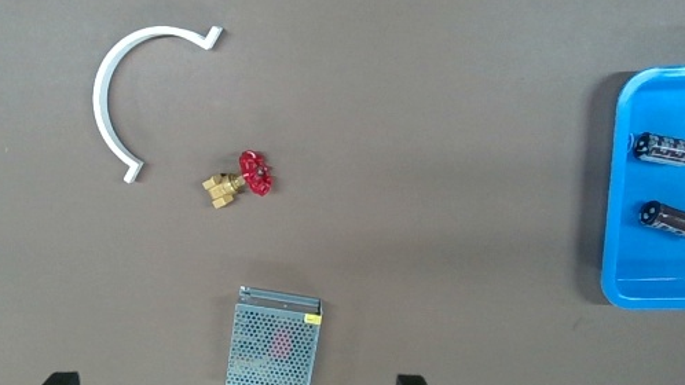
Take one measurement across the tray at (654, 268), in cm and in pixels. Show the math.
True span ≈ 26.3 cm
Opposite edges: (654, 68), (654, 308)
Span in the image = 308 - 68 = 240 px
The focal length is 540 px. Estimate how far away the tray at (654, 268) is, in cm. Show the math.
Depth = focal length · true span / span in the image = 540 · 26.3 / 240 = 59.2 cm
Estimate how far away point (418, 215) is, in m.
0.61
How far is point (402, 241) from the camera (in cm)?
62.1
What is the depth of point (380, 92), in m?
0.59
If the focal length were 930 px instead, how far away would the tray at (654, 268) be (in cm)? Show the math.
Depth = focal length · true span / span in the image = 930 · 26.3 / 240 = 101.9 cm
